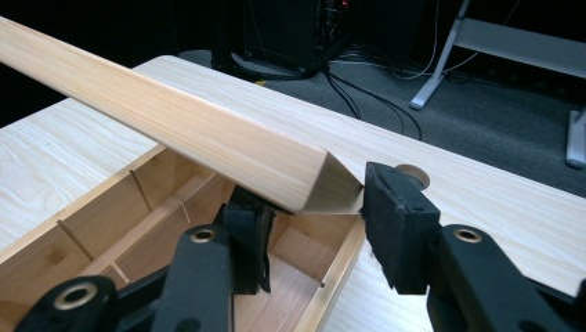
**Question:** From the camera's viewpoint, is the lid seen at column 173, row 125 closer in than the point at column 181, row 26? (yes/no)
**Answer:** yes

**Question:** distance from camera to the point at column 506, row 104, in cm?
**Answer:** 175.5 cm

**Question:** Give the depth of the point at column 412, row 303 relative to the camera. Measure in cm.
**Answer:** 28.3 cm

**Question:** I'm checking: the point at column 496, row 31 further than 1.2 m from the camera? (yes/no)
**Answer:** yes

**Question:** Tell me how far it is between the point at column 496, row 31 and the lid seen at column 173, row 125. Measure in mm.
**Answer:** 1983 mm

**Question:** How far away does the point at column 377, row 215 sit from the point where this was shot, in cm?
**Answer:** 8.6 cm

